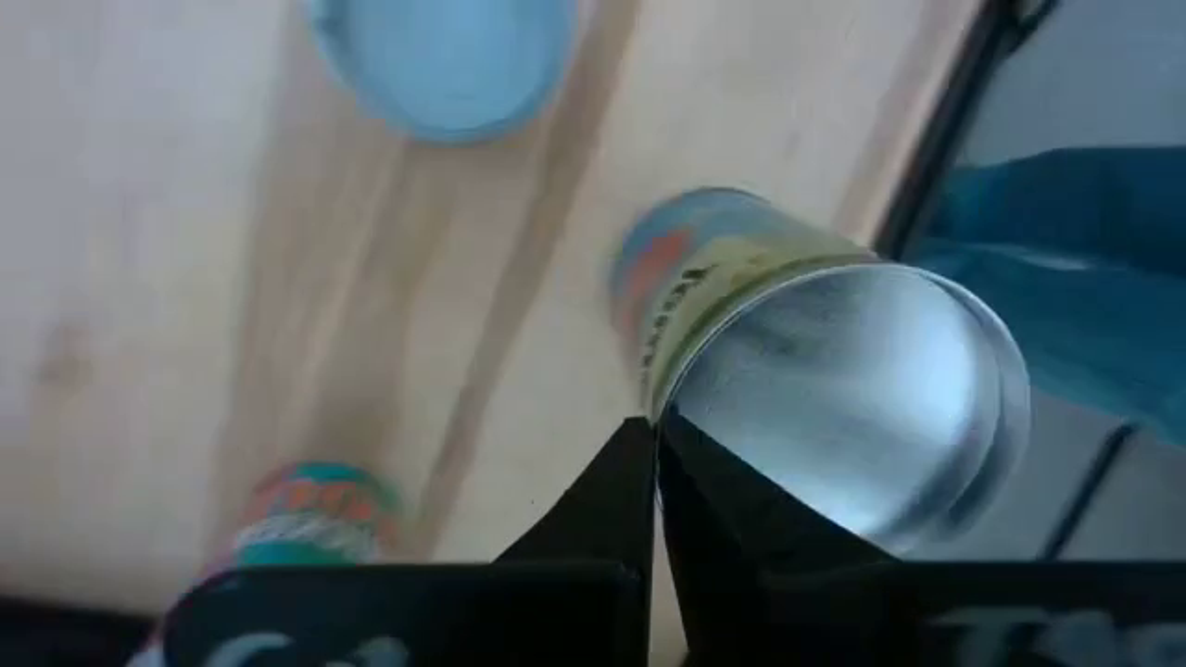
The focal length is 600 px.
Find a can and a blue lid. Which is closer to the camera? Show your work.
Can: pixel (829, 358), depth: about 12.7 cm
Blue lid: pixel (451, 63), depth: about 15.9 cm
Compare the depths: 12.7 < 15.9
Answer: can
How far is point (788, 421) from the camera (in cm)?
12.9
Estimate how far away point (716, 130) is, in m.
0.23
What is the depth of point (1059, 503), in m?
1.33
